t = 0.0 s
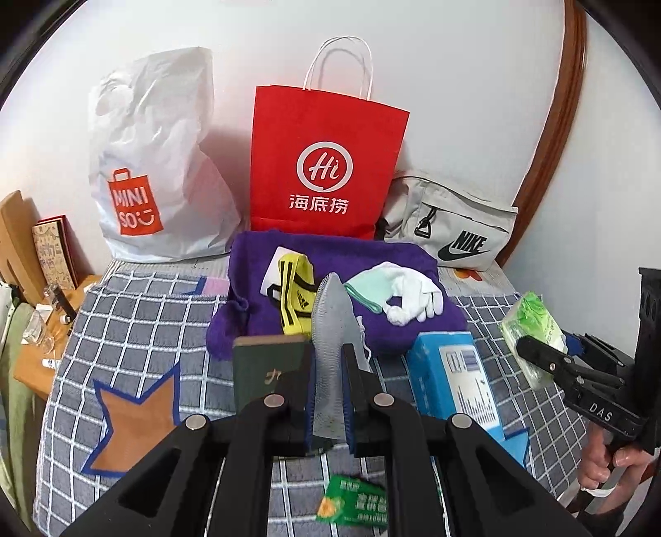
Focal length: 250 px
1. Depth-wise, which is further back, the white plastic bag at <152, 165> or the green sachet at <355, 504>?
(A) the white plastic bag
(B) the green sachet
A
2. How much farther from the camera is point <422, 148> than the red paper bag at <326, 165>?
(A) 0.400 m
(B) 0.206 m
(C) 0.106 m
C
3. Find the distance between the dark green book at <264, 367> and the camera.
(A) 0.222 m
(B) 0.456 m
A
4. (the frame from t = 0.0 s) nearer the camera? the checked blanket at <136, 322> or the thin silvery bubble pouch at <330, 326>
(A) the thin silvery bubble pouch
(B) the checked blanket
A
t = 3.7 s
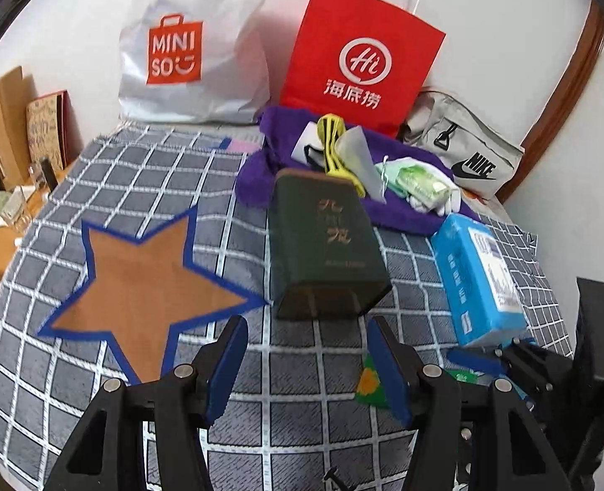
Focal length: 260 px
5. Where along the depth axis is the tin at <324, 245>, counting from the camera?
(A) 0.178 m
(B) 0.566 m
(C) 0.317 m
A
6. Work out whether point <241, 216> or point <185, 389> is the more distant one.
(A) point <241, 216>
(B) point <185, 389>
A
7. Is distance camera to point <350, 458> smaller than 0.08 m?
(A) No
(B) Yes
A
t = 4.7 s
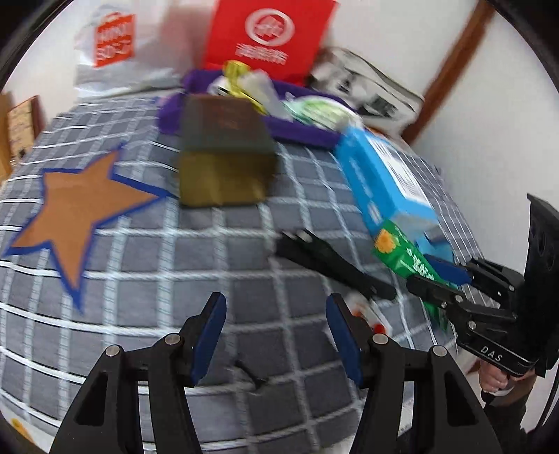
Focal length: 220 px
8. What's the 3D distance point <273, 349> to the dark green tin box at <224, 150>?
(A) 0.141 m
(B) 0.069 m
A
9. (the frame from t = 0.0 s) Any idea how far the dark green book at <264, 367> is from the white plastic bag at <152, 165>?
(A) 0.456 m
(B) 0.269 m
B
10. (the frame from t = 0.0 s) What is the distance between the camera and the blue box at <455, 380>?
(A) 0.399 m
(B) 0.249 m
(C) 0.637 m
B
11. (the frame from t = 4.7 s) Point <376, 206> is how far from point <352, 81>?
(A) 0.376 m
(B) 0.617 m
A
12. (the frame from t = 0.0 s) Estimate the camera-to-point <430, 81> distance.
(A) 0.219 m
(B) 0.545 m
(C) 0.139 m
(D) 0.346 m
D
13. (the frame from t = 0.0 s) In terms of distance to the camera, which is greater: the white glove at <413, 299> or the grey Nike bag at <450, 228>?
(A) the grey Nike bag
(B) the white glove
A
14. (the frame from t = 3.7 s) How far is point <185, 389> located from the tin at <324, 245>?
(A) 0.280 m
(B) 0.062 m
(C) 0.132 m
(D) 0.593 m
C
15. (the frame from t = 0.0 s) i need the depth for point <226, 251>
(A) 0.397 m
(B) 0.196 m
A
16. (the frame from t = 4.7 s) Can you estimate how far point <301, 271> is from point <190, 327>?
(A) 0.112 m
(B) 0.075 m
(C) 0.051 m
A
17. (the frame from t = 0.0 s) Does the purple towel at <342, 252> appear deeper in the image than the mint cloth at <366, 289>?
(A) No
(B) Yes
B
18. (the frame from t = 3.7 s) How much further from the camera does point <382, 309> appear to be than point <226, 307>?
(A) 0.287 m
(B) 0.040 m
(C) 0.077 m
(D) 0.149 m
B
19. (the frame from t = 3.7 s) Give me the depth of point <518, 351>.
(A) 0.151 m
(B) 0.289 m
A
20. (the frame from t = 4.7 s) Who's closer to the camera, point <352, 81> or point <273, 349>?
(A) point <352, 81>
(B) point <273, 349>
B
